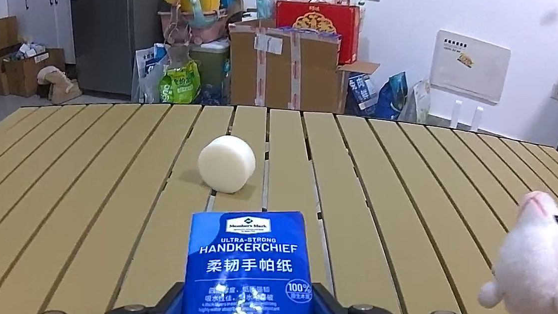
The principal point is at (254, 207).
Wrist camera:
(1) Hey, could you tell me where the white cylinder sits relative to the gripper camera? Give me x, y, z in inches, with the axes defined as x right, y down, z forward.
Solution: (-1.0, -1.5, 16.1)
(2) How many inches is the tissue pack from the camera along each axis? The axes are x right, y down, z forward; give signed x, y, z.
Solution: (0.0, 1.4, 5.4)
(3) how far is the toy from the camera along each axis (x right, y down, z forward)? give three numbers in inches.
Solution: (5.3, 1.2, 4.9)
